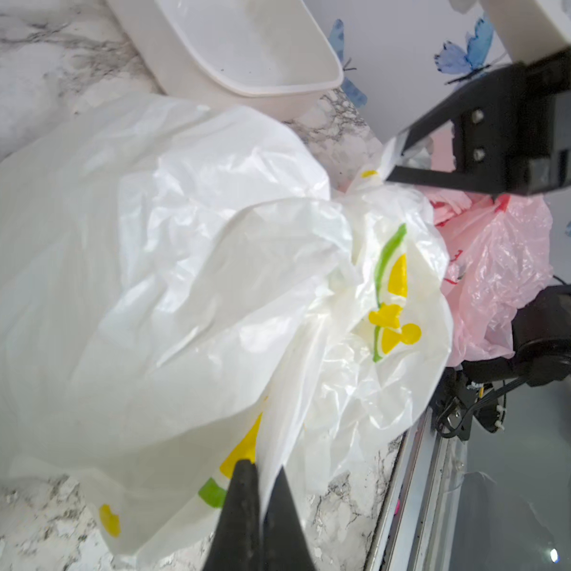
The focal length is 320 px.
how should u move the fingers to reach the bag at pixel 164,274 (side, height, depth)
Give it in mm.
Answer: 23 mm left, 53 mm up and 15 mm forward.
